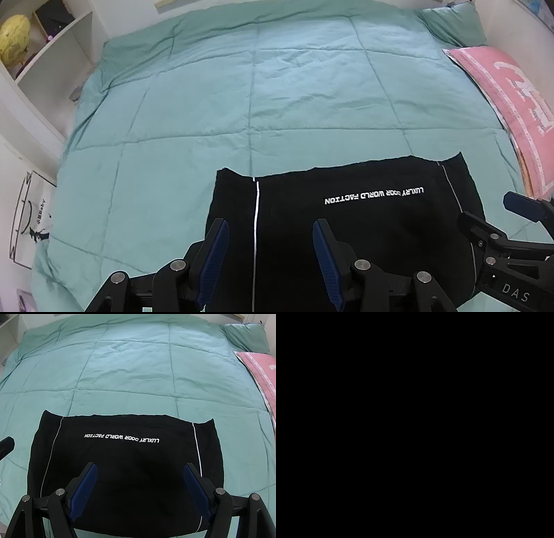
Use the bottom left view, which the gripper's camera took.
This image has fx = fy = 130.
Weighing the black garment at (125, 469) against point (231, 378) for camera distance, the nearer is the black garment at (125, 469).
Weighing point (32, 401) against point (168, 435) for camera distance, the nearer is point (168, 435).
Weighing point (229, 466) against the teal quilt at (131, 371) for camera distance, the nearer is point (229, 466).
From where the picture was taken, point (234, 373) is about 51 cm away.
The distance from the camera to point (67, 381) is 50 cm.
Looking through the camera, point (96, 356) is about 56 cm away.
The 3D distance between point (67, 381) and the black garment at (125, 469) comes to 44 cm.
